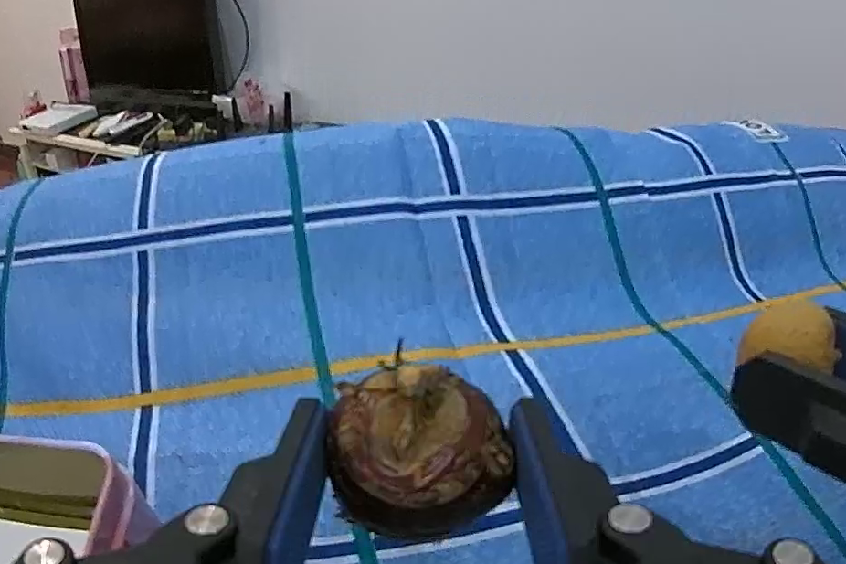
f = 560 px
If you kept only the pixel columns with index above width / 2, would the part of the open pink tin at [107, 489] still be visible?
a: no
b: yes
a
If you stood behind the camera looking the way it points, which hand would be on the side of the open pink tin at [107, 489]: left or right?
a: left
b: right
a
